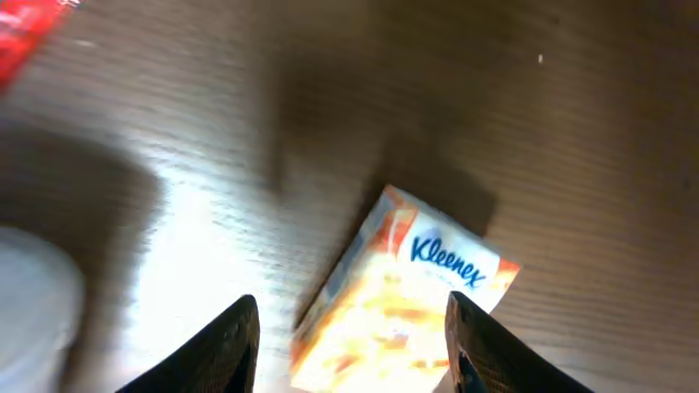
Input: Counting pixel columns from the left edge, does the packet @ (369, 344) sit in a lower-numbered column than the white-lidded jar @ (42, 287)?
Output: no
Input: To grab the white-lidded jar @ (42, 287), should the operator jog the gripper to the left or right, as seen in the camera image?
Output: left
